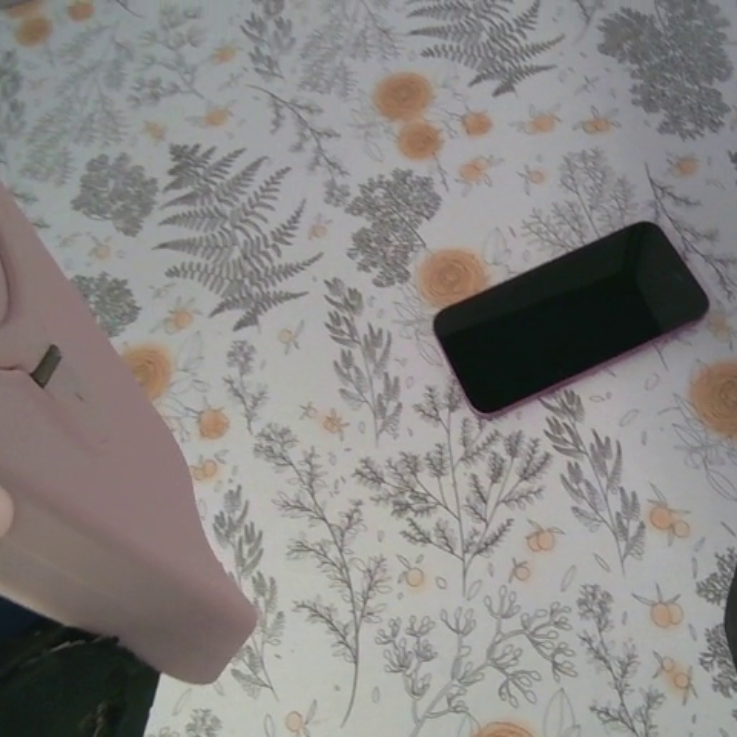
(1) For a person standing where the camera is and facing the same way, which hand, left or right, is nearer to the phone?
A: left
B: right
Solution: B
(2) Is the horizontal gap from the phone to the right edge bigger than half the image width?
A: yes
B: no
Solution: B
